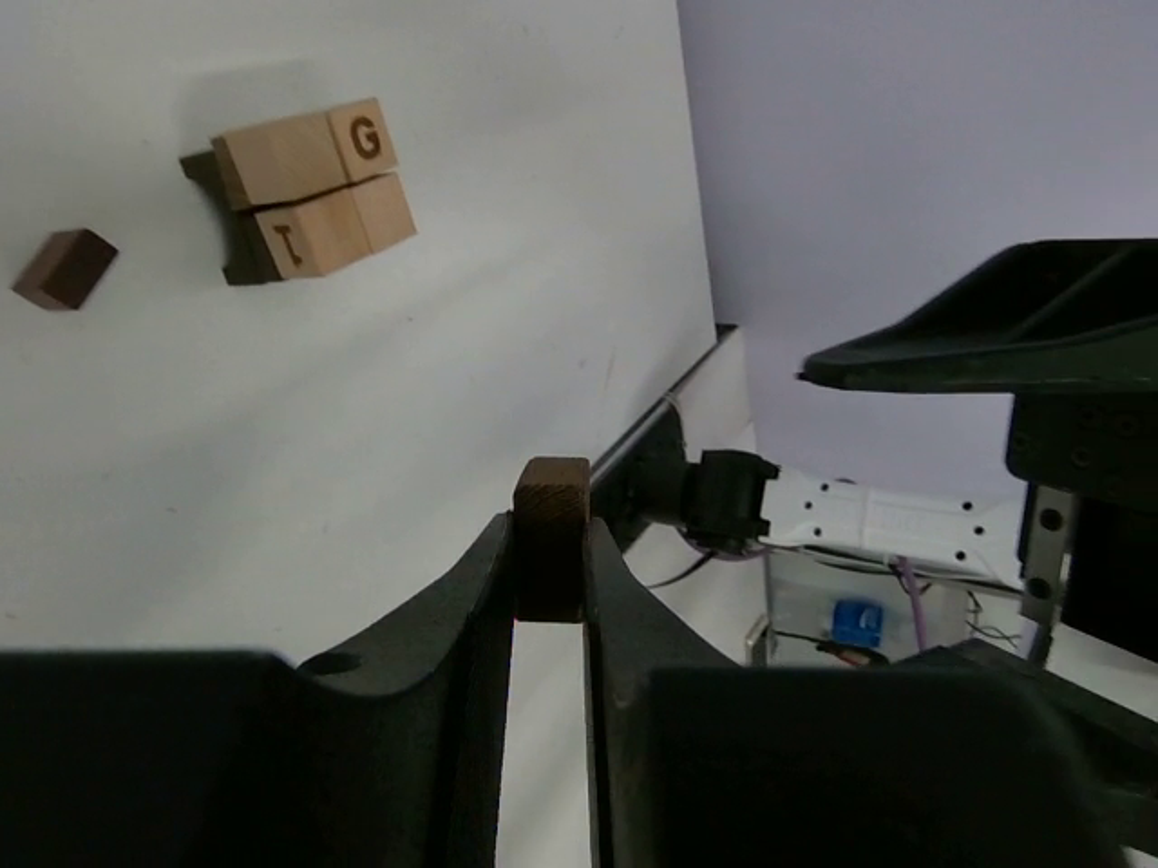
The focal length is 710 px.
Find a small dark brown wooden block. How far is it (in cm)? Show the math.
Pixel: (75, 257)
Edges: (40, 304), (92, 232)
Apparent span = sqrt((92 - 40)**2 + (304 - 232)**2) = 89 px
True span ~ 3.3 cm
Depth = focal length * true span / apparent span = 710 * 3.3 / 89 = 26.3 cm
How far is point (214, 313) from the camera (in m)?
0.337
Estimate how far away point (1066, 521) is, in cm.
18.2
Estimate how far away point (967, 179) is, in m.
0.660
